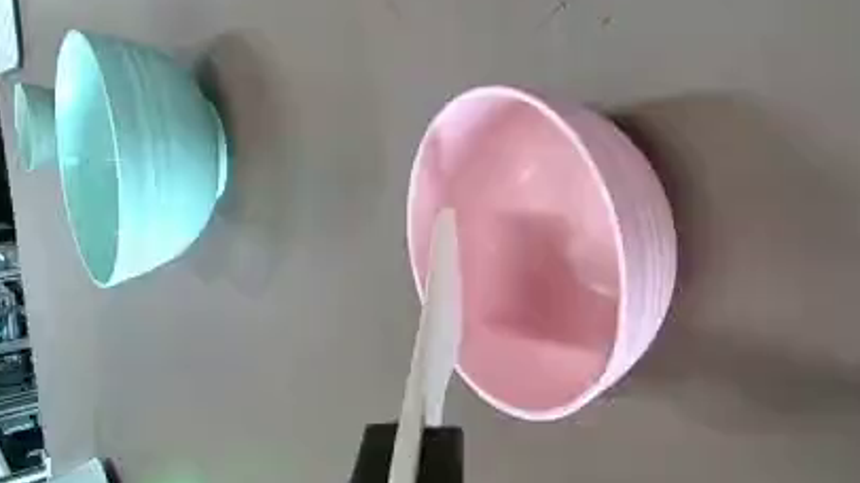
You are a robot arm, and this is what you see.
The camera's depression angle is 33 deg.
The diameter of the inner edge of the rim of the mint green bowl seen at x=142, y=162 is 18.9 cm.
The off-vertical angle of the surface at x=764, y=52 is 90 deg.
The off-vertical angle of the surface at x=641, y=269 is 15 deg.
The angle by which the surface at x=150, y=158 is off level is 71 deg.
